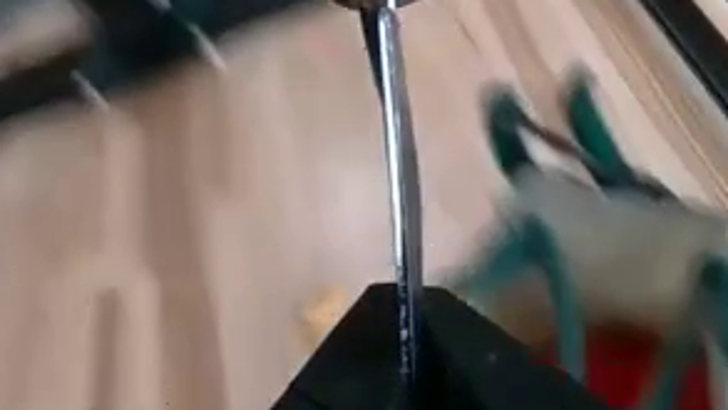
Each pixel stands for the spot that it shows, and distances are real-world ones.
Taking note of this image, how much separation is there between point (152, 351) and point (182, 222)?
0.101m

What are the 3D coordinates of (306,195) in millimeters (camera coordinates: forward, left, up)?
(535, 38, 7)

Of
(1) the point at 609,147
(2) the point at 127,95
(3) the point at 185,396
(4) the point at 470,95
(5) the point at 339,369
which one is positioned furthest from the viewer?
(2) the point at 127,95

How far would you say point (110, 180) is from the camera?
24.02 inches

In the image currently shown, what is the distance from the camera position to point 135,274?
0.539 meters

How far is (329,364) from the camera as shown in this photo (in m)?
0.080

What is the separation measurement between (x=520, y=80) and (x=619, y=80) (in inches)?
2.52

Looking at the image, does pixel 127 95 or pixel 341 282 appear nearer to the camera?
pixel 341 282

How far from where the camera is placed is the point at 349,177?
53.4cm

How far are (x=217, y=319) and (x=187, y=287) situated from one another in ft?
0.123

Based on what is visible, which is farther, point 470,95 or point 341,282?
point 470,95

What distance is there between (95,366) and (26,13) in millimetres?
480

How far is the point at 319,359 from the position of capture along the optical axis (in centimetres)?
8.2

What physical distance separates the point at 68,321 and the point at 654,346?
1.235 feet

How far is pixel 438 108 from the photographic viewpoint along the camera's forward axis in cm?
54.6

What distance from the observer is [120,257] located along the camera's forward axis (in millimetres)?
553

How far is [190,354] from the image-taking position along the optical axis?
0.483 meters

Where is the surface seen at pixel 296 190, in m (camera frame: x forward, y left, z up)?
(0.542, 0.046, 0.010)

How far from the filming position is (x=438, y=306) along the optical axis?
0.097m

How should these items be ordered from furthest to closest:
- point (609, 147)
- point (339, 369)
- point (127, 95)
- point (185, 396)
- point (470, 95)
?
point (127, 95) > point (470, 95) > point (185, 396) > point (609, 147) > point (339, 369)

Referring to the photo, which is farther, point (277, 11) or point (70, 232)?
point (277, 11)

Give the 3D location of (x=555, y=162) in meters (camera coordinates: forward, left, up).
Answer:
(0.305, -0.072, 0.016)

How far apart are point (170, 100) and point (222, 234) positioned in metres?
0.166
